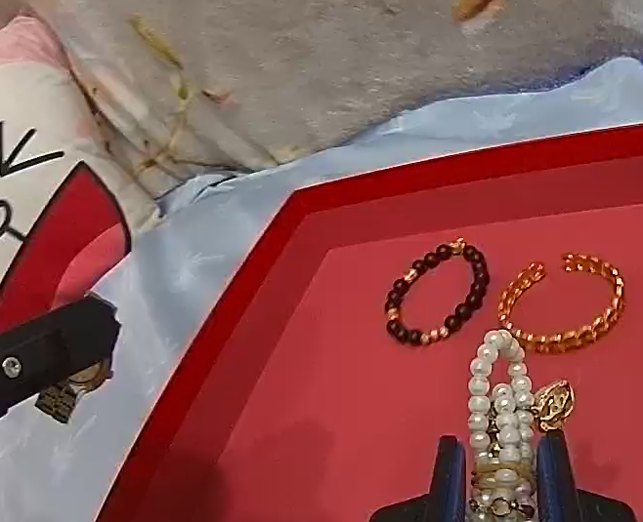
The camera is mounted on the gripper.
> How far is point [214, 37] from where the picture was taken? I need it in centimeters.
48.8 cm
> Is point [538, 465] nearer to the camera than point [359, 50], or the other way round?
point [538, 465]
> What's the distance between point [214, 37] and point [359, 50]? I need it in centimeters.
12.9 cm
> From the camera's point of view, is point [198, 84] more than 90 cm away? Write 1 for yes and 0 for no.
0
